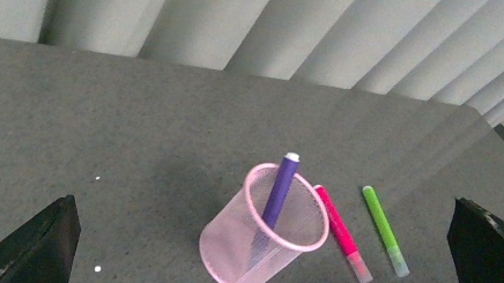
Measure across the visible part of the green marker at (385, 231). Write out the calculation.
Actual size ≈ 13.1 cm
Edge pixels: (366, 185), (404, 276)
Size in the image = sqrt((404 - 366)^2 + (276 - 185)^2) = 99 px
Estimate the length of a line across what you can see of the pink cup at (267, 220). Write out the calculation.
Actual size ≈ 12.4 cm
Edge pixels: (205, 264), (313, 188)
Size in the image = sqrt((313 - 205)^2 + (264 - 188)^2) = 132 px
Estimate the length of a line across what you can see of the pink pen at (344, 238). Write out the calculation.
Actual size ≈ 12.9 cm
Edge pixels: (317, 185), (366, 282)
Size in the image = sqrt((366 - 317)^2 + (282 - 185)^2) = 109 px
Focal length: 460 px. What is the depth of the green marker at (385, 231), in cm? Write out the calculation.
Depth = focal length * actual size / size in the image = 460 * 13.1 / 99 = 60.9 cm
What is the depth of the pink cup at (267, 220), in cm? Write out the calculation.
Depth = focal length * actual size / size in the image = 460 * 12.4 / 132 = 43.2 cm
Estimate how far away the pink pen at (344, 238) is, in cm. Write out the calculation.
Depth = focal length * actual size / size in the image = 460 * 12.9 / 109 = 54.4 cm
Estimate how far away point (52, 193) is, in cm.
40.4
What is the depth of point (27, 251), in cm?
7.8
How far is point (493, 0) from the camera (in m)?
0.790
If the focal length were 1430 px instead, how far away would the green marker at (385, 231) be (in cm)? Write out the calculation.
Depth = focal length * actual size / size in the image = 1430 * 13.1 / 99 = 189.2 cm
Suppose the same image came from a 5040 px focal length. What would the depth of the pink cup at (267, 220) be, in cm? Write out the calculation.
Depth = focal length * actual size / size in the image = 5040 * 12.4 / 132 = 473.5 cm
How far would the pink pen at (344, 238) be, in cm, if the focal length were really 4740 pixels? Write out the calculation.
Depth = focal length * actual size / size in the image = 4740 * 12.9 / 109 = 561.0 cm
